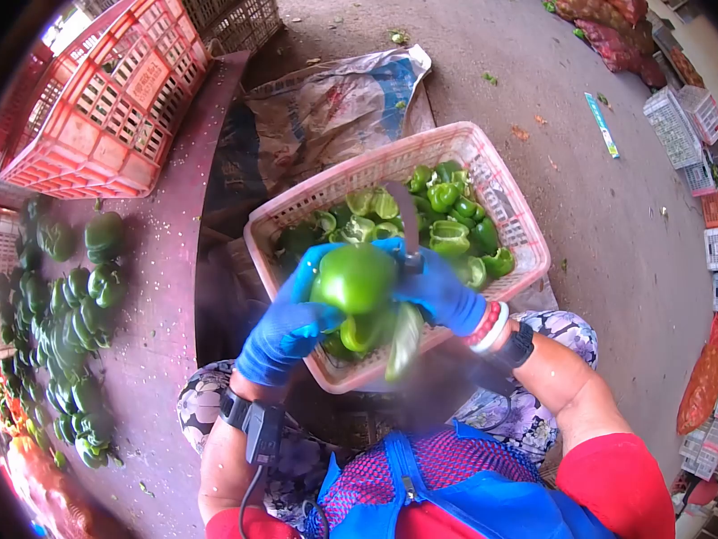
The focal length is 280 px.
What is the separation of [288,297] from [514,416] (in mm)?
350

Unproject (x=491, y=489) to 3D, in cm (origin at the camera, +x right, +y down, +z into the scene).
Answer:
(10.6, 17.9, 15.3)

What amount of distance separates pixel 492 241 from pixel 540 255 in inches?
5.02

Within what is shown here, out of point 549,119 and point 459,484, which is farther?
point 549,119

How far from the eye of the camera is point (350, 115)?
2.517 ft

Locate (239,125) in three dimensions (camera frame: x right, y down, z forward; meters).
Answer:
(-0.378, -0.450, 0.722)

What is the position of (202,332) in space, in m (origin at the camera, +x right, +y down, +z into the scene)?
(-0.432, 0.163, 0.656)

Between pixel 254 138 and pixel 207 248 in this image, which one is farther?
pixel 254 138

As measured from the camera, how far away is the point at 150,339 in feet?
1.217

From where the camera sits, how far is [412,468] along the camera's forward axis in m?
0.218

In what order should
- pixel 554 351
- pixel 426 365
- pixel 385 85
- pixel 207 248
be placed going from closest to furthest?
pixel 554 351 → pixel 207 248 → pixel 426 365 → pixel 385 85

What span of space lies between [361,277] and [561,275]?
868mm

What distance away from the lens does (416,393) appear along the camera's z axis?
720mm

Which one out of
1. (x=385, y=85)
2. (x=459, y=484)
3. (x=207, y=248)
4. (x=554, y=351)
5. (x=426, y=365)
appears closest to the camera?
(x=459, y=484)

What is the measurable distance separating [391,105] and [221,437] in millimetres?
924

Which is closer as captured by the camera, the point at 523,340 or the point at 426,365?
the point at 523,340

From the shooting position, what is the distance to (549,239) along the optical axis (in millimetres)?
773

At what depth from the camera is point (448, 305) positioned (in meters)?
0.285

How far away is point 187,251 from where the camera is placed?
1.252ft

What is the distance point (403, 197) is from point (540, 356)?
0.781ft

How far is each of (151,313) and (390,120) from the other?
800 mm

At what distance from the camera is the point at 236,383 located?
25.4cm

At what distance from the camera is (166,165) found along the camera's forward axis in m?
0.394
